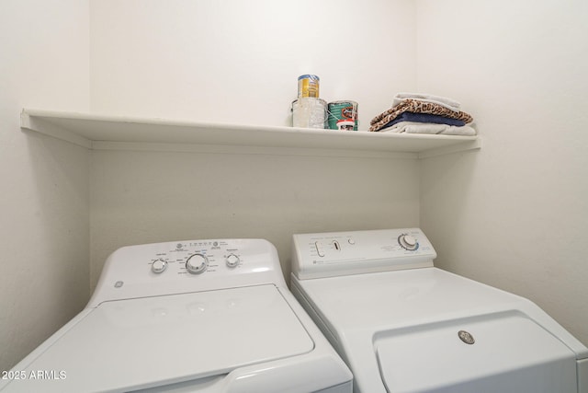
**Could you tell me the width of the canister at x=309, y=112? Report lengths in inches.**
5.7

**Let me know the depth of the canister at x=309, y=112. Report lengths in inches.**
49.0

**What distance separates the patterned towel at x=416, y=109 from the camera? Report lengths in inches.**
48.7

